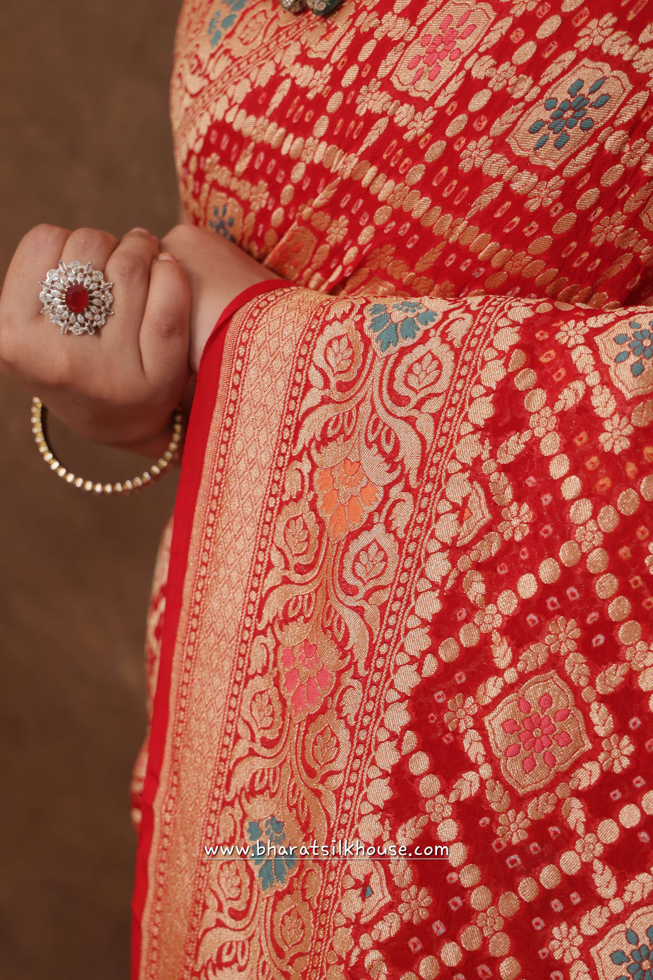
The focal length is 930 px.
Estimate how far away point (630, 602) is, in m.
0.307
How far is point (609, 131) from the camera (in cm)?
33.7
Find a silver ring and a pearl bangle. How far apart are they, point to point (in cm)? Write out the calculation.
Silver ring: pixel (77, 298), depth ~ 37.4 cm
Pearl bangle: pixel (104, 486), depth ~ 43.2 cm
Difference in the image plane ~ 7.5 cm
Depth difference = 43.2 - 37.4 = 5.8 cm
Straight-line distance = sqrt(difference in the image plane**2 + depth difference**2) = sqrt(7.5**2 + 5.8**2) = 9.5 cm
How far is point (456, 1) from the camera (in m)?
0.354
